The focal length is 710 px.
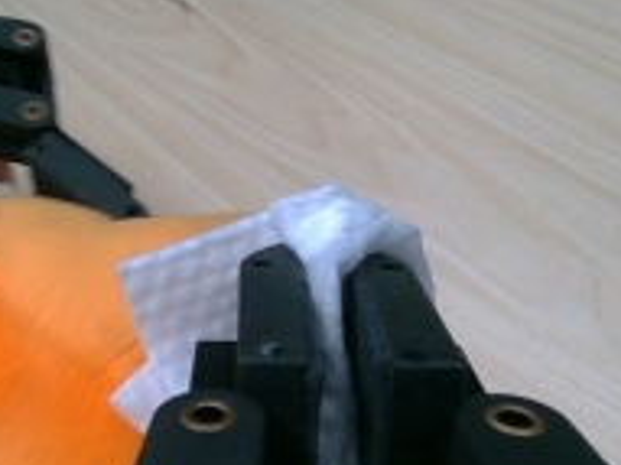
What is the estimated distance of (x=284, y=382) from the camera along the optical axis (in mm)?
72

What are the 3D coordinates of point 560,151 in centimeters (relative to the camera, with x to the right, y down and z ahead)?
(9.6, -3.1, 28.4)

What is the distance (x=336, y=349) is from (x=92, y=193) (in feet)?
0.296

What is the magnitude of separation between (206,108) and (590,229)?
6.98 inches

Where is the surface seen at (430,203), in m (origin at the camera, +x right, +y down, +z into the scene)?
(0.045, -0.011, 0.274)

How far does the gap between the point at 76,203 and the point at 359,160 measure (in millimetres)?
155

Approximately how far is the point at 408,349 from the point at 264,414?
1.7cm

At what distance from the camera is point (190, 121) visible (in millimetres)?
332

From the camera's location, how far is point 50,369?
0.355ft

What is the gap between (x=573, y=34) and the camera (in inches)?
13.09

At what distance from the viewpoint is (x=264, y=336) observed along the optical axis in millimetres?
76

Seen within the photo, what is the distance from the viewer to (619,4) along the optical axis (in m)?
0.342

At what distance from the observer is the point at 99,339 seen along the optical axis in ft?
0.369

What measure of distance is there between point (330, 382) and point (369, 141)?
0.222m

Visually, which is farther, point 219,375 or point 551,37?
point 551,37

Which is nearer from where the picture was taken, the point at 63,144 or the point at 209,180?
the point at 63,144

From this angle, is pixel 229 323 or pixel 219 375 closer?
pixel 219 375

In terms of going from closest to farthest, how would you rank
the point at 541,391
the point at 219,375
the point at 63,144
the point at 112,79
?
1. the point at 219,375
2. the point at 63,144
3. the point at 541,391
4. the point at 112,79

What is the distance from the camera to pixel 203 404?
6.9 cm

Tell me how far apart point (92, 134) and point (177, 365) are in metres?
0.255

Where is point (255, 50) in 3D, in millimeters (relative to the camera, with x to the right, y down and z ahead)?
(-29, -93, 364)

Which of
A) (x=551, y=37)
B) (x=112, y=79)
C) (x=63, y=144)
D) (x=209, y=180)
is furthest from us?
(x=112, y=79)

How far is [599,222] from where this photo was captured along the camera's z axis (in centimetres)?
25.7
